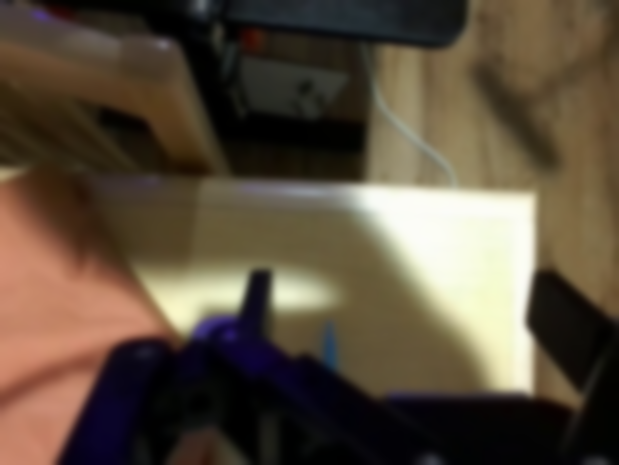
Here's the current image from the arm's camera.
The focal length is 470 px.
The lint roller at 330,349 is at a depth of 37.5 centimeters.
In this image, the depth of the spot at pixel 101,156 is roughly 50.4 centimeters.
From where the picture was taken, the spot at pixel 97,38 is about 28.3 centimeters away.
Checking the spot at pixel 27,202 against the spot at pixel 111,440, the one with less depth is the spot at pixel 111,440.
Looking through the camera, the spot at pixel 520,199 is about 39.5 centimeters away.
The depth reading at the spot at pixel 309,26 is 38.4 centimeters.
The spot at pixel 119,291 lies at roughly 34.2 centimeters from the camera.
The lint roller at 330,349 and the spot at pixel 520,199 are 20.0 centimeters apart.
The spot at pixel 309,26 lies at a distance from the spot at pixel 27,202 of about 25.0 centimeters.
